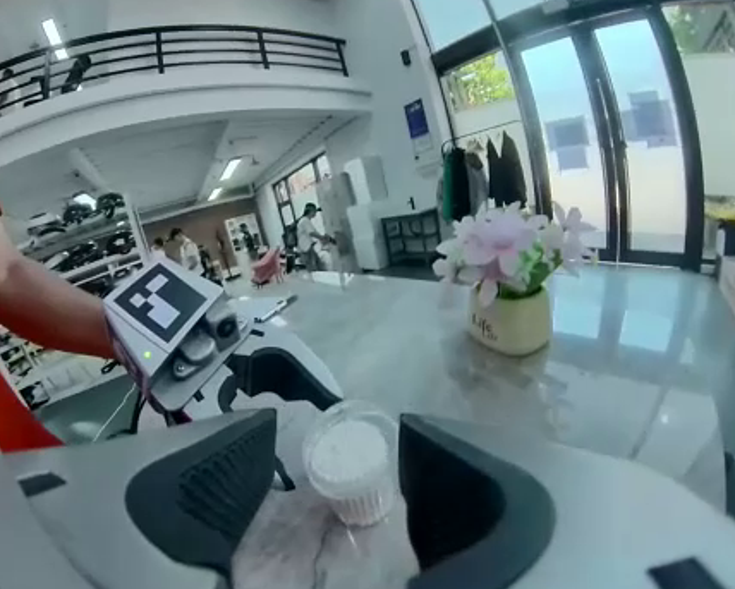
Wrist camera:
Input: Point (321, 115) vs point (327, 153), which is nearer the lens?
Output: point (321, 115)
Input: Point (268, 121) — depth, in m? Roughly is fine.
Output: 2.9
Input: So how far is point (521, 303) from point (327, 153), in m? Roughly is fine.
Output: 4.3
